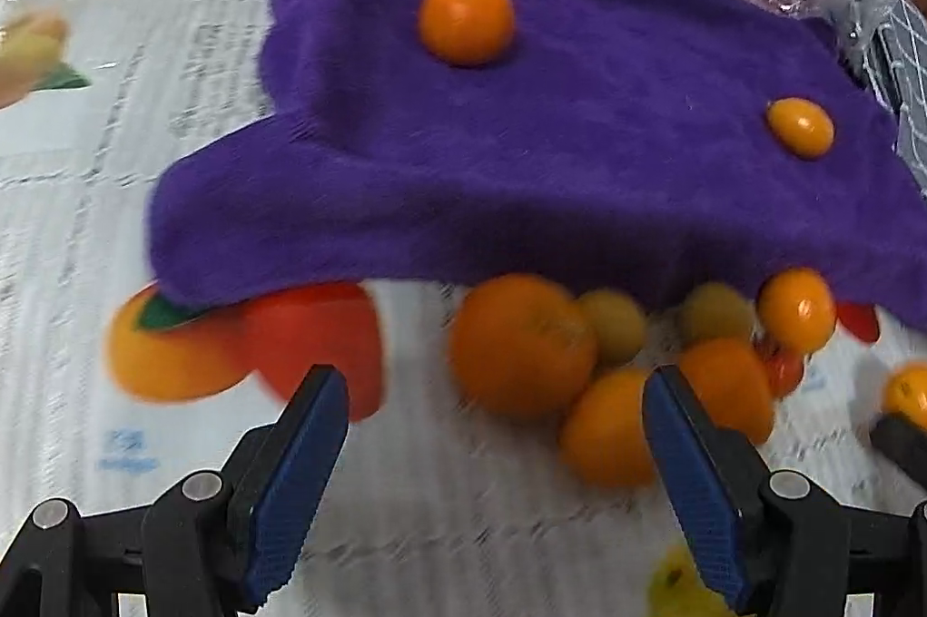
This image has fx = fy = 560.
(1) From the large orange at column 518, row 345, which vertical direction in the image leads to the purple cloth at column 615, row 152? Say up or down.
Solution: Up
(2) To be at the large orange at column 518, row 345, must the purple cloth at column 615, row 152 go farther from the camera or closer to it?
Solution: Closer
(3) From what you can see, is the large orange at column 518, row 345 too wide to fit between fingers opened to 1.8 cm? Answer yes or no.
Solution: Yes
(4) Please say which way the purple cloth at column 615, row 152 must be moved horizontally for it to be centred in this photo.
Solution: Left
